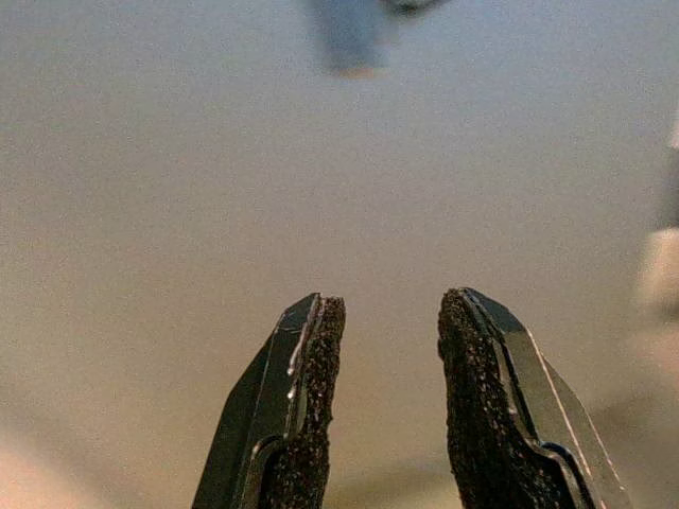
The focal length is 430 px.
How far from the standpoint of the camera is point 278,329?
8.6cm

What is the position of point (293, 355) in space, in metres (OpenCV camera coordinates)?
(-0.009, 0.019, 0.079)

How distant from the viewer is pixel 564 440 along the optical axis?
6.3cm

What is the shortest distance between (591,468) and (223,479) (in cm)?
5.2

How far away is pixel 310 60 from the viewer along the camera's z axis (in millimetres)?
394

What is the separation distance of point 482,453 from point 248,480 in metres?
0.040

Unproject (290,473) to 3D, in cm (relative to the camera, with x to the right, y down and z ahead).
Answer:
(-0.8, 3.5, 6.8)

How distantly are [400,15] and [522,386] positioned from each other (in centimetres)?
39.6

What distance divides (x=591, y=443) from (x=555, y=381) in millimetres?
11

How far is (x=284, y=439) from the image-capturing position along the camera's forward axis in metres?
0.066

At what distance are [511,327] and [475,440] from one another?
0.86 inches

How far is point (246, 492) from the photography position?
0.197 ft

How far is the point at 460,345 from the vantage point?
0.089 meters

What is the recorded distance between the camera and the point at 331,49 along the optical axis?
1.286 ft

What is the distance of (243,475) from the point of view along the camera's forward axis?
6.1 centimetres

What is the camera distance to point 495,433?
0.069m

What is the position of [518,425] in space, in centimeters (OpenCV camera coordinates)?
(2.7, 2.7, 6.6)

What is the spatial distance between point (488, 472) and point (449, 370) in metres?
0.026
